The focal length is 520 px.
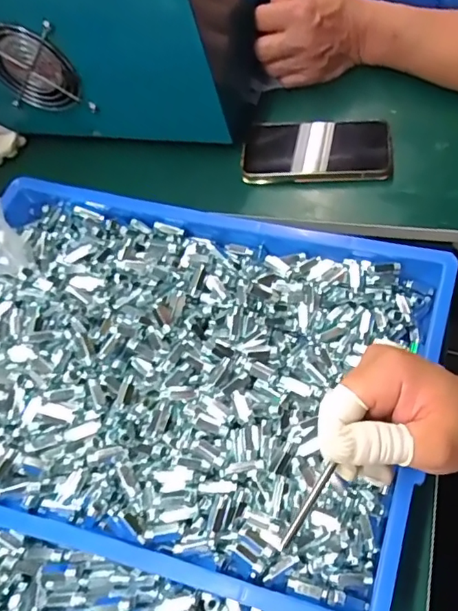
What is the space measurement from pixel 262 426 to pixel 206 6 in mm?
455

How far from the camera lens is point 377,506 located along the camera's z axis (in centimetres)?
33.4

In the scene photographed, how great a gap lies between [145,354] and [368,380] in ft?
0.68

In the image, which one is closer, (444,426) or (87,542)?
(444,426)

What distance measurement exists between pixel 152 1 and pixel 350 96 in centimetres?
23.4

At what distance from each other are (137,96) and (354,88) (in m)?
0.24

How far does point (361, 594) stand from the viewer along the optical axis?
326mm

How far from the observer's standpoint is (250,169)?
54.7 centimetres

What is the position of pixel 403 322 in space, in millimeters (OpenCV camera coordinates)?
(147, 15, 406)

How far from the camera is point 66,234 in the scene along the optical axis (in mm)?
528

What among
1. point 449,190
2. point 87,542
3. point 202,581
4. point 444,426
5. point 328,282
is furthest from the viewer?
point 449,190

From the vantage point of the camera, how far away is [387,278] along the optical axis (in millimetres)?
421

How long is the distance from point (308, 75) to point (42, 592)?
1.812 feet

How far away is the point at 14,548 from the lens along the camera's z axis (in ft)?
1.32

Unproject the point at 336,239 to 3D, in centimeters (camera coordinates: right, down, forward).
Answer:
(9.6, -5.4, 43.5)

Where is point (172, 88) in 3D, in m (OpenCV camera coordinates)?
(-0.043, -0.203, 0.534)

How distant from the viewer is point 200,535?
0.36 metres

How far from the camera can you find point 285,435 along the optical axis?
1.249 feet

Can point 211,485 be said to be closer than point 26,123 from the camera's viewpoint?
Yes

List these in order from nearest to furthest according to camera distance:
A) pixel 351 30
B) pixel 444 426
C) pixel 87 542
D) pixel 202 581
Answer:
pixel 444 426 → pixel 202 581 → pixel 87 542 → pixel 351 30

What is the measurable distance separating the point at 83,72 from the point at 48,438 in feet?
1.11

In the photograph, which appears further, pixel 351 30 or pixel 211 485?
pixel 351 30

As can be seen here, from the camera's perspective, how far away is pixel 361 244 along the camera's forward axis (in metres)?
0.43
